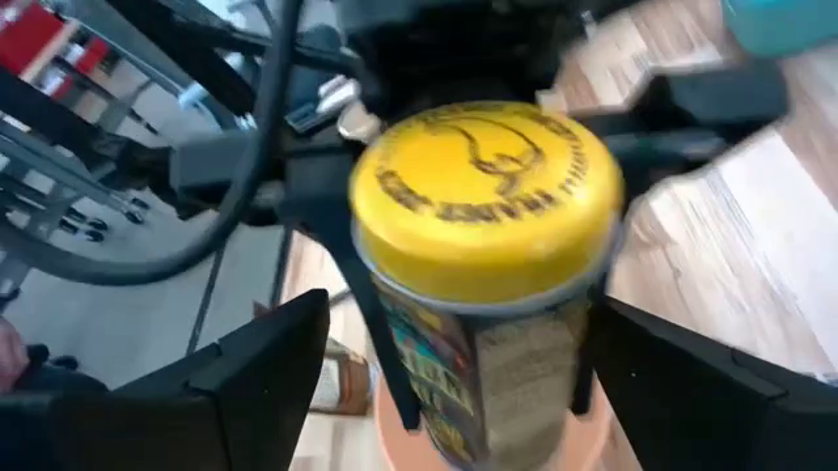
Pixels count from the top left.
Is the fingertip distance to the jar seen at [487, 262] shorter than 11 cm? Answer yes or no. Yes.
